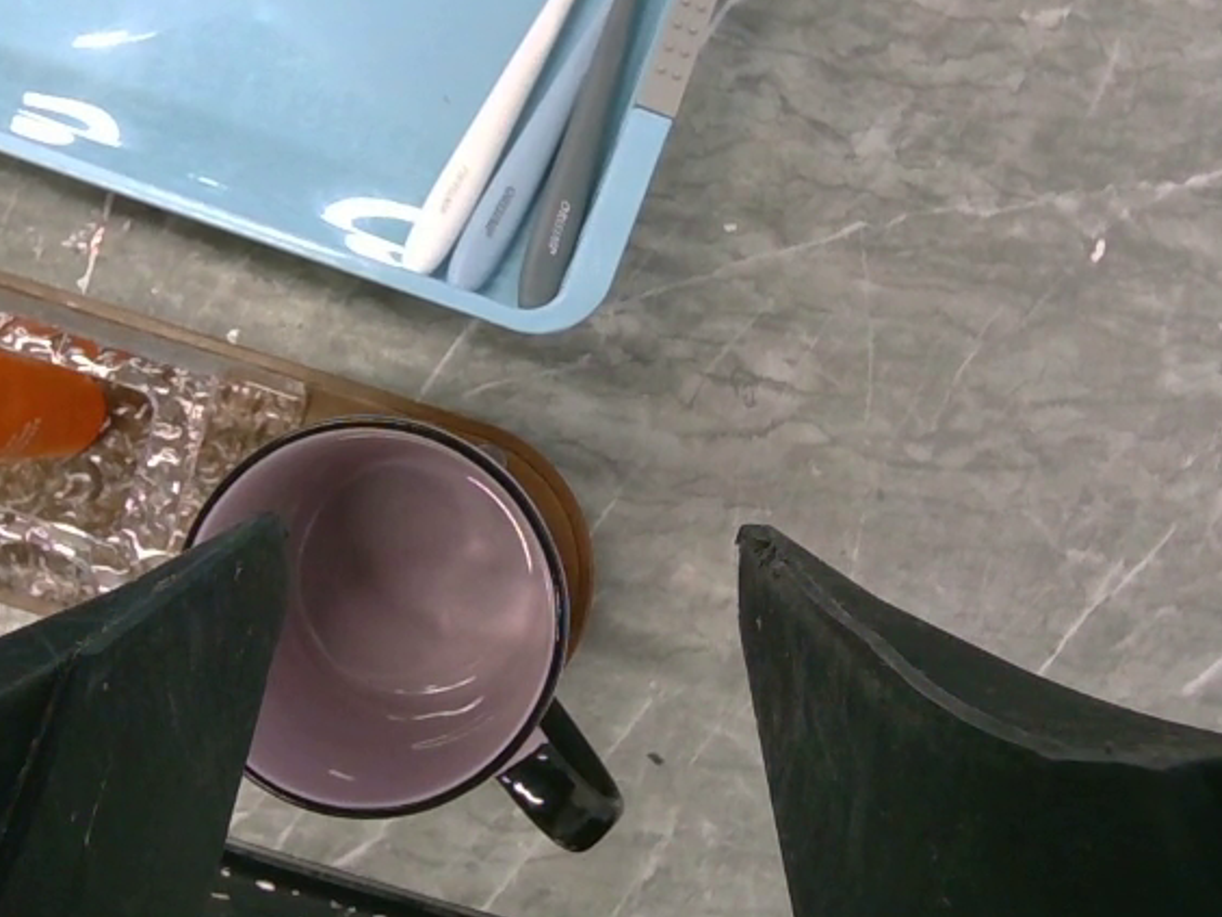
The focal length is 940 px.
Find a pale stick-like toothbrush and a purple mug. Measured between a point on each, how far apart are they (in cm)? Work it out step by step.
Pale stick-like toothbrush: pixel (464, 178), depth ≈ 31.5 cm
Purple mug: pixel (412, 709), depth ≈ 27.6 cm
Gap in the image plane ≈ 16.6 cm
Depth gap = 31.5 - 27.6 = 3.9 cm
Distance = √(gap in the image plane² + depth gap²) = √(16.6² + 3.9²) = 17.1 cm
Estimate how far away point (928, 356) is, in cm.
32.6
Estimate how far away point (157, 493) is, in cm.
21.7
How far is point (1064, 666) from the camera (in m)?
0.323
